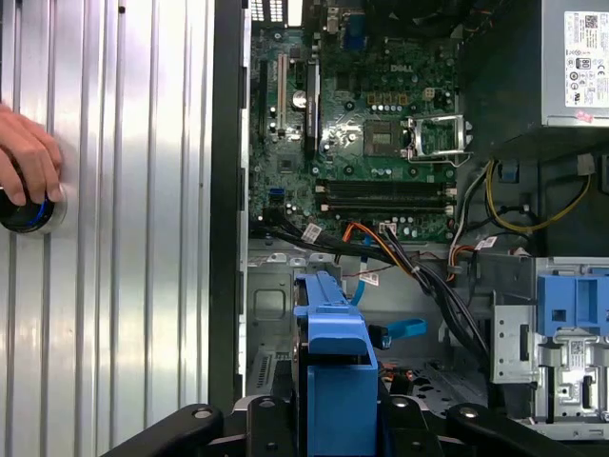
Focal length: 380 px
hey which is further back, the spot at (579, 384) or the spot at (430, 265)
The spot at (430, 265) is further away.
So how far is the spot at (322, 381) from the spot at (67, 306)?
~43.4 cm
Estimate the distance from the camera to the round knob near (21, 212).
Roughly 39.6 cm from the viewpoint.
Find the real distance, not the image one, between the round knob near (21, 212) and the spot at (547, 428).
It comes to 52.7 cm.
